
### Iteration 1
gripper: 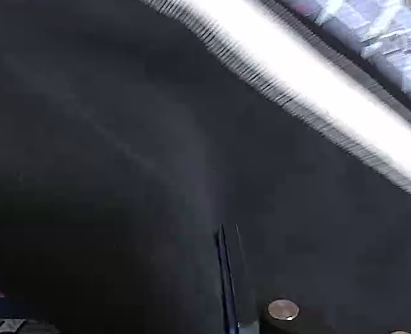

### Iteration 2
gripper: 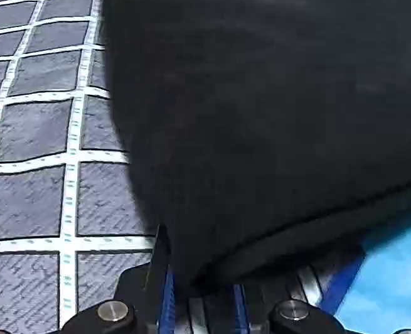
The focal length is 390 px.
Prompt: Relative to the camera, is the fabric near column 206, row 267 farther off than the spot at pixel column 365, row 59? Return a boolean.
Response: False

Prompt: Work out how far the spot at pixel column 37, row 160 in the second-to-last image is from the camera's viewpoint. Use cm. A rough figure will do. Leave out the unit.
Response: 12

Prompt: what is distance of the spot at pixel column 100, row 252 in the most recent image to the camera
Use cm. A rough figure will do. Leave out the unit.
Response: 13

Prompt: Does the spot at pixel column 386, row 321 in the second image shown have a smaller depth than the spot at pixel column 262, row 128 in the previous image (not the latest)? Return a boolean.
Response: True

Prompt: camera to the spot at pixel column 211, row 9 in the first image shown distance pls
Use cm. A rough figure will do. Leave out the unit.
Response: 19

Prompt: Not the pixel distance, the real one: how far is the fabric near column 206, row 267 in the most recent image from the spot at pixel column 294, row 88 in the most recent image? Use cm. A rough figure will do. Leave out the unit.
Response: 8

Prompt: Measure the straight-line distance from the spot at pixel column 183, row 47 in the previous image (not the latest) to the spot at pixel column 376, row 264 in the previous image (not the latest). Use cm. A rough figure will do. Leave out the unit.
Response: 14

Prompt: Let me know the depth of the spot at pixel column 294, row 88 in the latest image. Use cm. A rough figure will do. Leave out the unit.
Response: 14

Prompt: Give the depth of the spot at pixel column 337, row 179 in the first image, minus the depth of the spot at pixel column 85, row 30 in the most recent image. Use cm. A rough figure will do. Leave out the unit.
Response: -3

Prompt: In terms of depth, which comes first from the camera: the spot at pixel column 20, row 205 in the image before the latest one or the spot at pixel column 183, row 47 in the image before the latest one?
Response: spot at pixel column 20, row 205 in the image before the latest one

